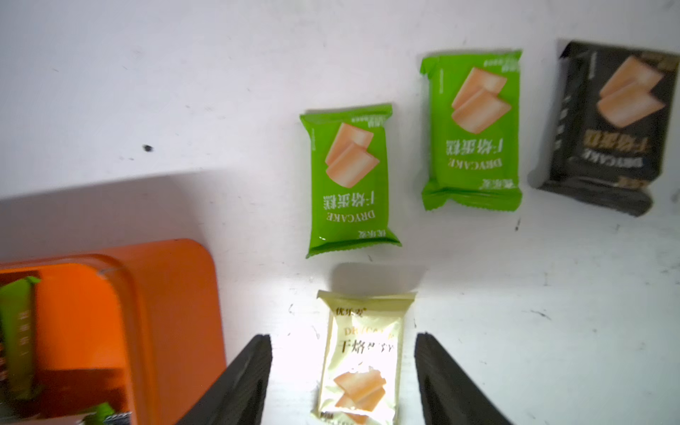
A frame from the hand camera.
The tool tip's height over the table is 51mm.
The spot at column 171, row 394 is 40mm above the table.
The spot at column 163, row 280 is 36mm above the table.
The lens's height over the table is 146mm.
